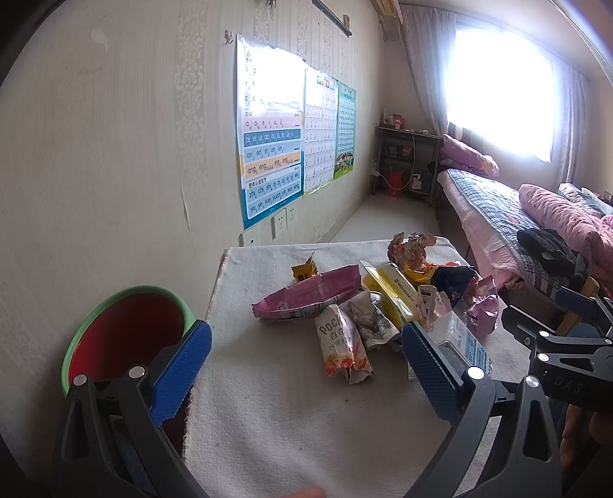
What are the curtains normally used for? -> They are used to block light and give privacy.
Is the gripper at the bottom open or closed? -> The gripper is open.
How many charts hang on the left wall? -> Three charts
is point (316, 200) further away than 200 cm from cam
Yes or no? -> No.
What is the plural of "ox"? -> Oxen
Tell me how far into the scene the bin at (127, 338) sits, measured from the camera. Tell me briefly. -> 32.2 cm or so.
